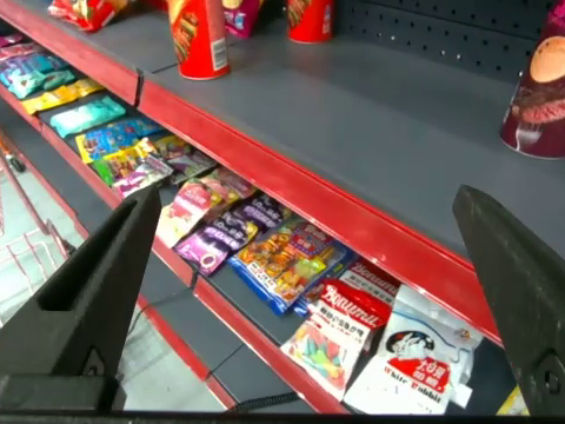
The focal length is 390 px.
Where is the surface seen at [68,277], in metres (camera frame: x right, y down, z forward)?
(-0.048, 0.015, 0.087)

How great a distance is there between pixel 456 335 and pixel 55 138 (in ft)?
3.77

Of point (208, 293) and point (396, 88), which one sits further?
point (208, 293)

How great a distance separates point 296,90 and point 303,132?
95mm

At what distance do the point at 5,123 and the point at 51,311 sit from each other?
2.22m

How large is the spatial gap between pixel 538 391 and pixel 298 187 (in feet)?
0.89

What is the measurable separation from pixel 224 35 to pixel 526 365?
1.502 ft

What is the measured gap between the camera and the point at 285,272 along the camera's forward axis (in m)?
0.73

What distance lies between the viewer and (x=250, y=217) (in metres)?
0.88

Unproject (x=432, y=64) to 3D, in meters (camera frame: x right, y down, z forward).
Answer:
(0.193, -0.190, 0.503)

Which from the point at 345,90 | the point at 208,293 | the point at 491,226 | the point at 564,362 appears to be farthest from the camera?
the point at 208,293

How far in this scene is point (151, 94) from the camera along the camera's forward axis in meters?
0.47

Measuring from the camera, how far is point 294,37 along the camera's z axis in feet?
1.84

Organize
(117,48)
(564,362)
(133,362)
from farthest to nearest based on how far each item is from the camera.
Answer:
(133,362) → (117,48) → (564,362)

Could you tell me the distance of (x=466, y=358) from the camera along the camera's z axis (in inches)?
23.36

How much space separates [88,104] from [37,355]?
1.35 metres

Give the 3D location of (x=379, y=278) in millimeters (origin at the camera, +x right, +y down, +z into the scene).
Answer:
(189, 130, 759)

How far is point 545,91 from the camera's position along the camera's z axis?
31.7 cm

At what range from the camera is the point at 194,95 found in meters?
0.44

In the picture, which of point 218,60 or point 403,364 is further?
point 403,364

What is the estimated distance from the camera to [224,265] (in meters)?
0.79

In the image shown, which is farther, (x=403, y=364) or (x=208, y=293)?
(x=208, y=293)

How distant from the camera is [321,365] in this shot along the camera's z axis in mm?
620
